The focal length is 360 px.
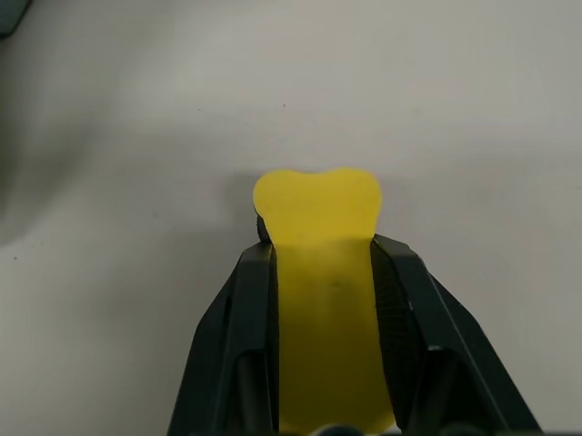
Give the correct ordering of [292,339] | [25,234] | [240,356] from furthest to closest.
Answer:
[25,234] → [292,339] → [240,356]

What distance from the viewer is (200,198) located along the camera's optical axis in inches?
5.14

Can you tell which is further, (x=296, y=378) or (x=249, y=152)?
(x=249, y=152)

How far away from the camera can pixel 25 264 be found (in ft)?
0.382

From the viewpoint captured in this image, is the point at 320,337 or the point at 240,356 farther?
the point at 320,337

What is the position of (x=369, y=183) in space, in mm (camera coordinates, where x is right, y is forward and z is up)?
(24, 103, 10)

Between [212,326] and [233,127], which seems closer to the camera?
[212,326]

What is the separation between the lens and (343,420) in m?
0.076

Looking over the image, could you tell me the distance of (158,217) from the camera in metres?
0.127

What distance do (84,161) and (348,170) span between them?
9.4 centimetres

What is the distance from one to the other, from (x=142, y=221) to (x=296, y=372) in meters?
0.077

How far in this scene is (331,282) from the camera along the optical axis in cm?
9.0

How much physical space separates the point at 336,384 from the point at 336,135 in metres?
0.093

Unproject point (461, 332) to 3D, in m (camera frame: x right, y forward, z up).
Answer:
(0.031, 0.063, -0.020)

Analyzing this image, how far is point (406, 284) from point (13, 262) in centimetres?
12.2

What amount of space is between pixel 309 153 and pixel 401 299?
0.264 ft

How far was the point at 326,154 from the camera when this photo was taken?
13.7 centimetres

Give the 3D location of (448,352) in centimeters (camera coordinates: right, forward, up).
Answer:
(2.7, 6.0, -2.3)

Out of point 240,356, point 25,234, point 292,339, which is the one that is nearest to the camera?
point 240,356

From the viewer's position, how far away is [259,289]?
0.234ft

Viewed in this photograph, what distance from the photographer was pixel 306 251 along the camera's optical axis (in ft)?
0.305

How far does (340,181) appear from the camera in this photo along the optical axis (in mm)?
103
